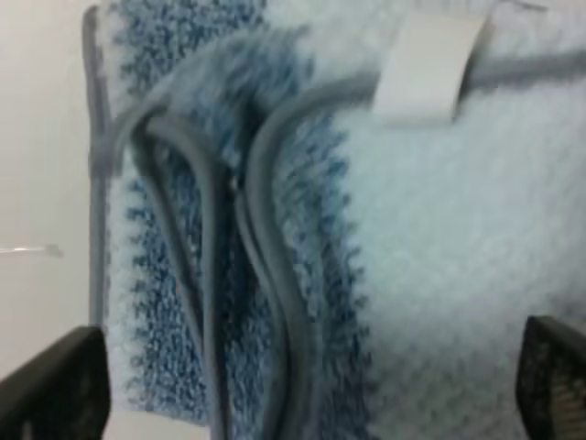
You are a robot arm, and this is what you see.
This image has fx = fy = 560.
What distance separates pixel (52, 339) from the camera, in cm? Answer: Pixel (52, 339) sits about 22.3 cm away.
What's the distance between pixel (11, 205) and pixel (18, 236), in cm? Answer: Around 1.2 cm, point to point.
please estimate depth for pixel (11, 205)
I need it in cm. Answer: The camera is 21.3 cm from pixel (11, 205).
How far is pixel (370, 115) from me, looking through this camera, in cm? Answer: Looks like 14.7 cm.
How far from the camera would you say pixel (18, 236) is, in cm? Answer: Around 21.5 cm.
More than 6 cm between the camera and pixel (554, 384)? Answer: Yes
